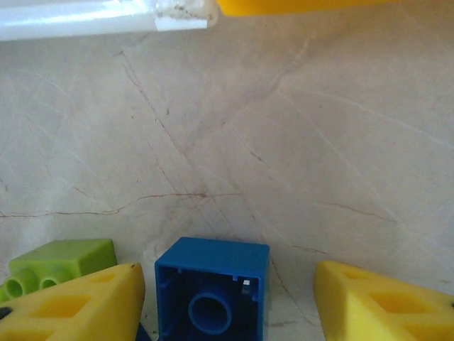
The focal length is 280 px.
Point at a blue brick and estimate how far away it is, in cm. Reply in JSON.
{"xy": [211, 288], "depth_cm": 8.2}
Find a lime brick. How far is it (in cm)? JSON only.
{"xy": [60, 259], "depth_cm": 9.7}
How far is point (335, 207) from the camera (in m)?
0.089
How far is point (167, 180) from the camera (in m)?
0.102
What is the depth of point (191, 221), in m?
0.102
